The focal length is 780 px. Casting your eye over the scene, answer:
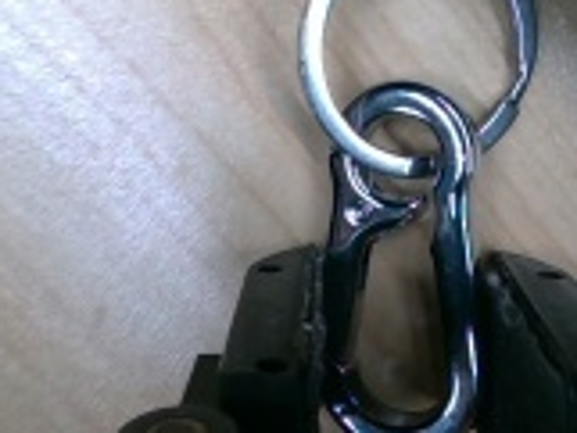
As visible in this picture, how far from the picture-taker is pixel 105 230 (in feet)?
0.359

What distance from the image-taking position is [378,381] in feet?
0.324

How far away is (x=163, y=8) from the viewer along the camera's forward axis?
0.102 m

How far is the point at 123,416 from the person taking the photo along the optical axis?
0.380ft

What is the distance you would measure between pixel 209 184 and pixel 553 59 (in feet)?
0.157

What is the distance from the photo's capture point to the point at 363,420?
0.303 ft

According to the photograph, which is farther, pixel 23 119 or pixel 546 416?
pixel 23 119

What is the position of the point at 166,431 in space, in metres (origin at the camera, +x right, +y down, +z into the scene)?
(-0.011, 0.019, 0.069)

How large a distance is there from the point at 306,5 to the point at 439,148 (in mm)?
25

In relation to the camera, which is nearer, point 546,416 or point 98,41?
point 546,416

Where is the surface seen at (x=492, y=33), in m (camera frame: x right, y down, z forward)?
(0.026, -0.023, 0.100)

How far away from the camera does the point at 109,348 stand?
0.113 metres

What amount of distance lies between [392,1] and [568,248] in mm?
41

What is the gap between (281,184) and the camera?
10.5 centimetres

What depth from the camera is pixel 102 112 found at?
0.106 meters

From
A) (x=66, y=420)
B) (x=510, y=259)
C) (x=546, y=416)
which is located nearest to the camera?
(x=546, y=416)

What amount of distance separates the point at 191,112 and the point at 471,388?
0.050 metres

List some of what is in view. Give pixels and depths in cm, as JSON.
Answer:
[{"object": "carabiner", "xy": [403, 291], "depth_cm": 9.6}]
